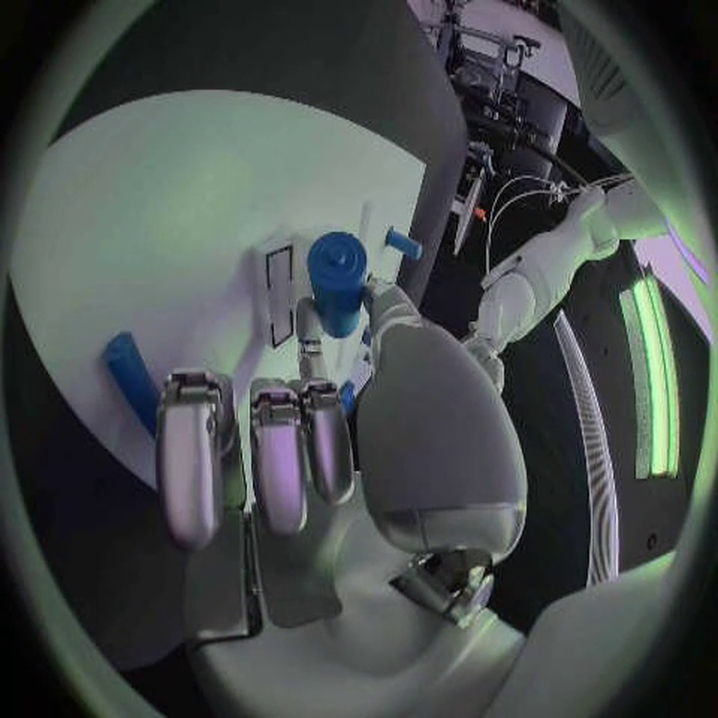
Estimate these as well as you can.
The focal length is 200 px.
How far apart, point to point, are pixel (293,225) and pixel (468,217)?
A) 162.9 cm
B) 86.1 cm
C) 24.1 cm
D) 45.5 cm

A

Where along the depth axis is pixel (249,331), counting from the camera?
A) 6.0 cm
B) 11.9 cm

B

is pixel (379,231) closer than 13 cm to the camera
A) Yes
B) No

B

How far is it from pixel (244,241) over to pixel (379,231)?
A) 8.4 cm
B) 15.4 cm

B

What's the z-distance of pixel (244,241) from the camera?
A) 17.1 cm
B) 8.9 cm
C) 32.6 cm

B

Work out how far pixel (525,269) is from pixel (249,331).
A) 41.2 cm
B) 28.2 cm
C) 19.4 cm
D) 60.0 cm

A

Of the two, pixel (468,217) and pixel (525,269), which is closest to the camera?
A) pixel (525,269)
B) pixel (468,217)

A

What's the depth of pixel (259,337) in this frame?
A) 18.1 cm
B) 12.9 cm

B

